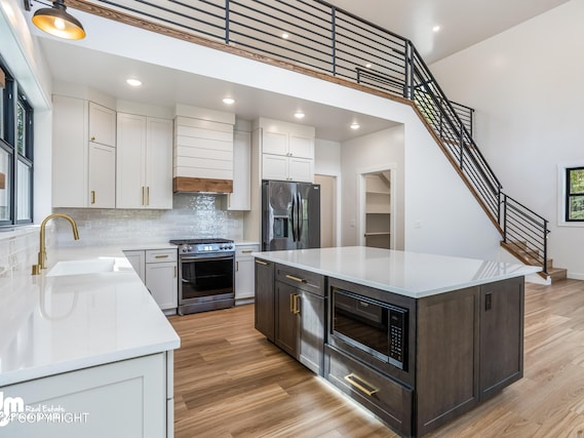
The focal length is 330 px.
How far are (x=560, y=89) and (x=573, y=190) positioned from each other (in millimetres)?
1892

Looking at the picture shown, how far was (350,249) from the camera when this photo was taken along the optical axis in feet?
11.2

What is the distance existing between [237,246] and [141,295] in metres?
3.08

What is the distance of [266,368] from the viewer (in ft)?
8.83

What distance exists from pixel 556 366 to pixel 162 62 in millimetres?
4302

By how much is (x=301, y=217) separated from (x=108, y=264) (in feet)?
9.02

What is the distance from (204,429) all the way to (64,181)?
305cm

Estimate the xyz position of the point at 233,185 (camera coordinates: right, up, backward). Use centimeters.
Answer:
(-85, 49, -488)

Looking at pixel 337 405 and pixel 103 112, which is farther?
pixel 103 112

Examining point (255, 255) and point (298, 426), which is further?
point (255, 255)

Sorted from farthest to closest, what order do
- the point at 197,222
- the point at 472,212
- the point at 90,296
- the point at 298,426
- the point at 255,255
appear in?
the point at 472,212 > the point at 197,222 > the point at 255,255 > the point at 298,426 > the point at 90,296

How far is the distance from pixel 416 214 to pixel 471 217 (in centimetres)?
155

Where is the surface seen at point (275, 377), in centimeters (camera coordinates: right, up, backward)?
(-12, -121, -253)

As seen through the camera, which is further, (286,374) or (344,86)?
(344,86)

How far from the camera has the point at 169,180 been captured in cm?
450

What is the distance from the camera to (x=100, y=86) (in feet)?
12.2

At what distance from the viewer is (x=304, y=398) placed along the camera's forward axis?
224 cm

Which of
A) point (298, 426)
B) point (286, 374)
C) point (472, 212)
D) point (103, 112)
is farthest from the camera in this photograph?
point (472, 212)

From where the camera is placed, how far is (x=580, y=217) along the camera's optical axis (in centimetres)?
593

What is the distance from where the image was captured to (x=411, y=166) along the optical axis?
5.09m

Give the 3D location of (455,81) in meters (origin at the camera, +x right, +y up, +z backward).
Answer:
(3.92, 3.30, -7.84)

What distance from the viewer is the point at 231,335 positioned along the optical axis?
344cm

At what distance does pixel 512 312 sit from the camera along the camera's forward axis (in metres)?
2.19
